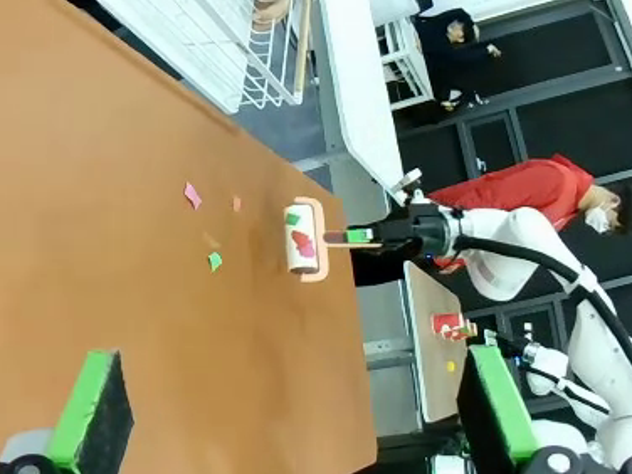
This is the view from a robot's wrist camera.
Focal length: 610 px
does pixel (236, 170) sit closer to the lens than pixel (343, 370) does
Format: JSON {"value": true}
Say whether pixel (357, 444) is located less than 64 centimetres from the camera that shot this. Format: JSON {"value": false}
Tell me the distance between the camera and pixel (431, 131). I need it in cm. Format: JSON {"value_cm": 345.1}
Which object lies further away from the lens, pixel (12, 241) or pixel (597, 150)? Format: JSON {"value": "pixel (597, 150)"}
